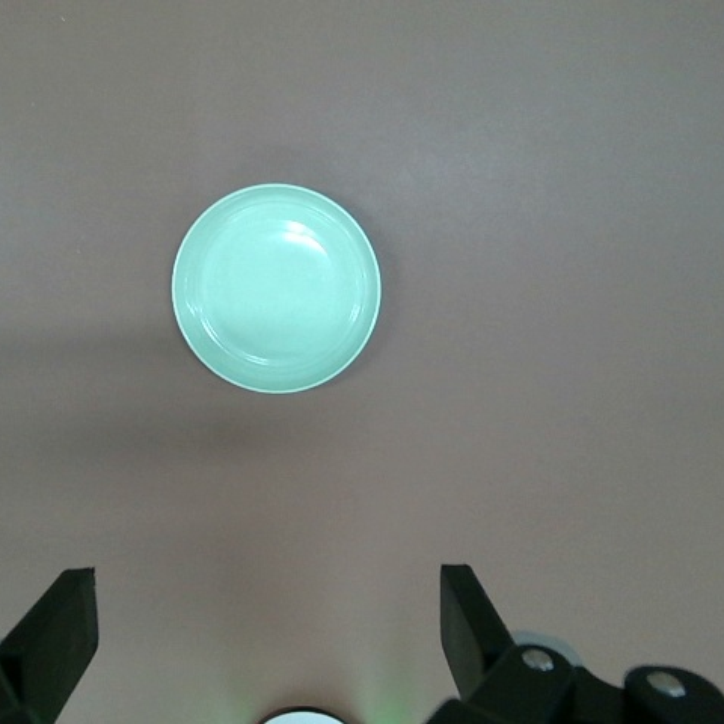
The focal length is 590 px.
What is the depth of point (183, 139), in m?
0.550
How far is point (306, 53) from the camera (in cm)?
53.1
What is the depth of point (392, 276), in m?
0.571
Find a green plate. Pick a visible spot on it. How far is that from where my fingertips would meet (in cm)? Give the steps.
Where the fingertips would meet: pixel (268, 576), depth ≈ 16.4 cm
Green plate: pixel (275, 272), depth ≈ 57.0 cm
Ahead = object depth - fingertip depth = 57.0 - 16.4 = 40.6 cm
Right of the fingertips ≈ -2.0 cm
Down from the fingertips ≈ -15.0 cm
Total distance = sqrt(ahead^2 + right^2 + down^2) = sqrt(40.6^2 + (-2.0)^2 + (-15.0)^2) = 43.3 cm
